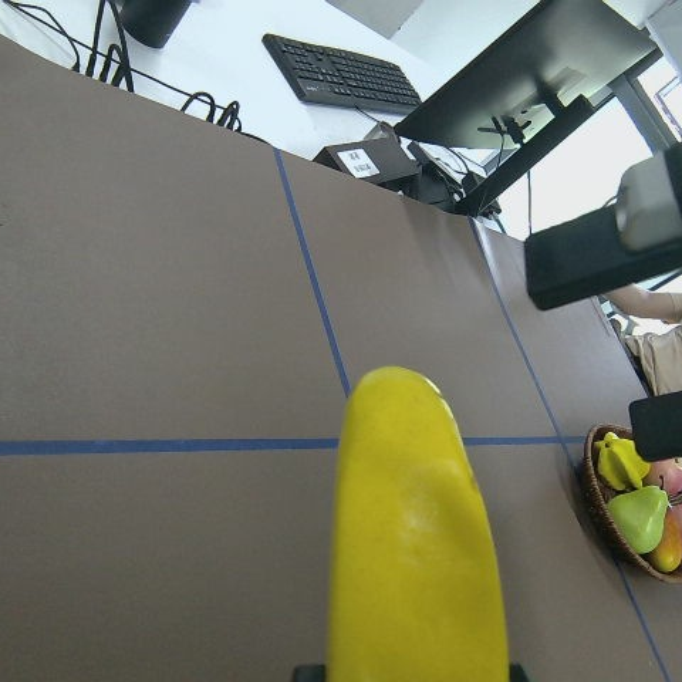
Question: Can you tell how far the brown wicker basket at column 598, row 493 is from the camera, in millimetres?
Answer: about 850 millimetres

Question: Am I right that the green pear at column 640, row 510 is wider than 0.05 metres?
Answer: yes

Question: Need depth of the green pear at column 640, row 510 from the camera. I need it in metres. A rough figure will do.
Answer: about 0.84 metres

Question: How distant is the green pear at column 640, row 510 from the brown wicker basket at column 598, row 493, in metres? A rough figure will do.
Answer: about 0.05 metres

